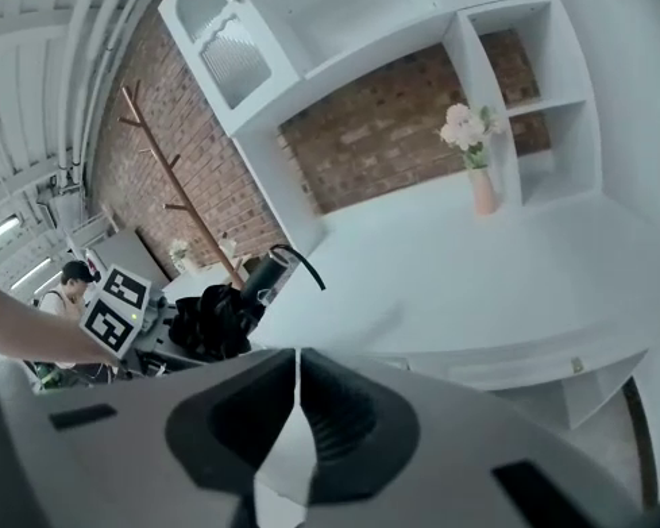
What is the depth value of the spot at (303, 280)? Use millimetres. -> 647mm
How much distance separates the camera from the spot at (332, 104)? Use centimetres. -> 65.3cm
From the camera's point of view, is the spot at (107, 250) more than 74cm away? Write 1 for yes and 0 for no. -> 1
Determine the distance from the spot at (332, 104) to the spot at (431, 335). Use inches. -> 31.7in
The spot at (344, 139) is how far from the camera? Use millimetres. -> 728mm
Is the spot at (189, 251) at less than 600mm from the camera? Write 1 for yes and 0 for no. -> 0
